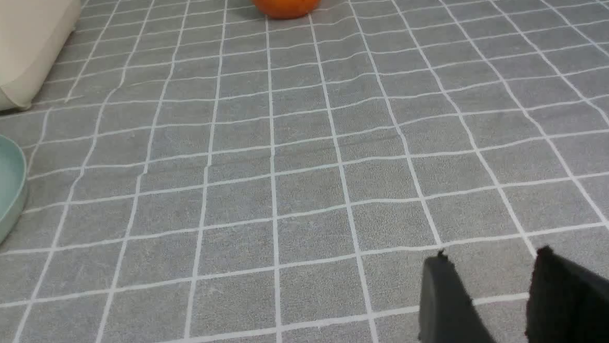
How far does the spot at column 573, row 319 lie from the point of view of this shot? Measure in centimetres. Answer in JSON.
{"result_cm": 8.8}
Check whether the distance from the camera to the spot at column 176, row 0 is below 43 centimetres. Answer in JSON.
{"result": false}
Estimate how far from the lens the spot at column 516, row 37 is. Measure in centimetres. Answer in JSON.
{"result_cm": 45.1}
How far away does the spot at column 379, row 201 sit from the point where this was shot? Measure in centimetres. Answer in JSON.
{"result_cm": 31.0}
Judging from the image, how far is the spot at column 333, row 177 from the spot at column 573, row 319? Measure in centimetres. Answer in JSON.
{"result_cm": 24.7}
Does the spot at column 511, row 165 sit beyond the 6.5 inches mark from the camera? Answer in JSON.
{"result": true}
